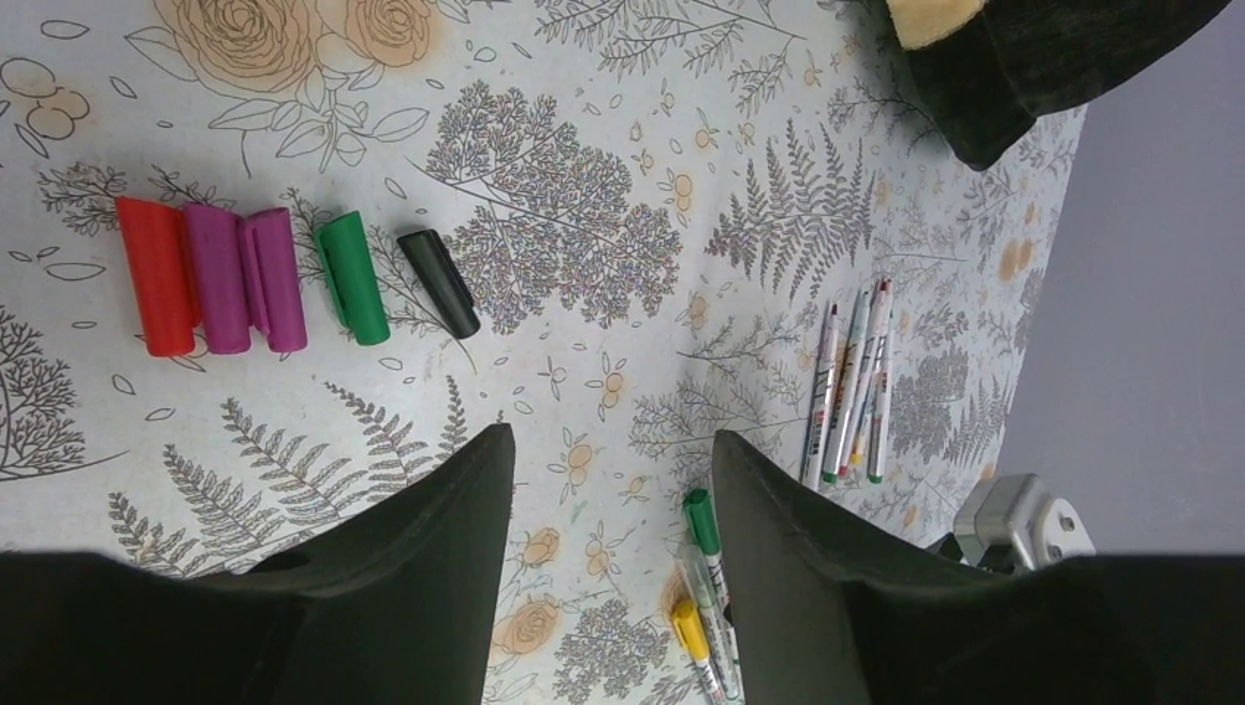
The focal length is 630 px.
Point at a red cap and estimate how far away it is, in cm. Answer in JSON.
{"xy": [154, 276], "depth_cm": 16.1}
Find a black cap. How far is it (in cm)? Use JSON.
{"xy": [439, 282], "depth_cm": 21.4}
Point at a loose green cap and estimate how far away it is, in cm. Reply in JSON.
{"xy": [354, 276], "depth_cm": 19.4}
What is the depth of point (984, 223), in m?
0.524
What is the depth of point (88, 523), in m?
0.172
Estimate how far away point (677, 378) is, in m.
0.316
